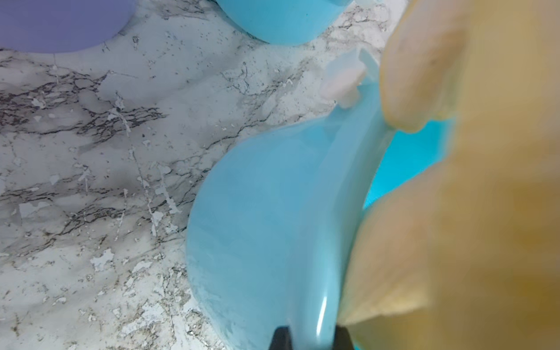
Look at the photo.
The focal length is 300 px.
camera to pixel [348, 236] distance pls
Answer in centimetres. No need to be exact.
Approx. 8 centimetres
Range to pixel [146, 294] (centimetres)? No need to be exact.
Approx. 25 centimetres
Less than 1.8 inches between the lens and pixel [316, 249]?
No
